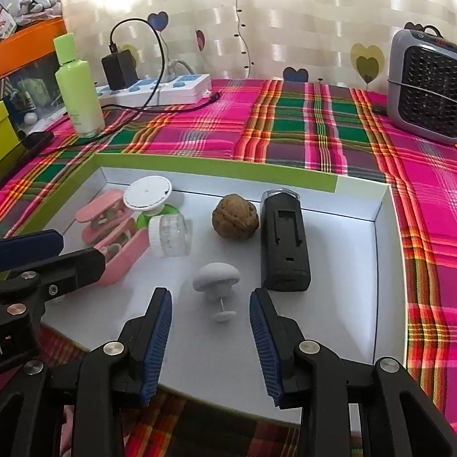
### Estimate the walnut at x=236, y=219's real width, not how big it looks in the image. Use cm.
About 3 centimetres.

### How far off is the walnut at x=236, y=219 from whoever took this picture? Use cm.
About 16 centimetres.

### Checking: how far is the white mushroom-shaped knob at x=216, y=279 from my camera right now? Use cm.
About 14 centimetres.

